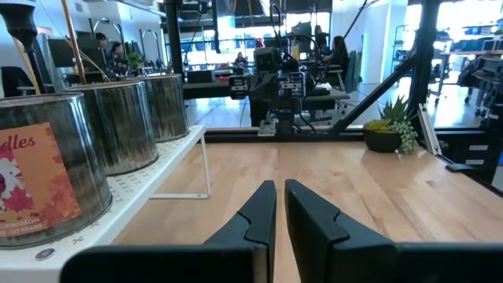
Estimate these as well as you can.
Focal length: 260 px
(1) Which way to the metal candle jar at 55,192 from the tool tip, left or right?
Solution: Left.
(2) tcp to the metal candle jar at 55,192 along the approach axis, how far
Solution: ~4.2cm.
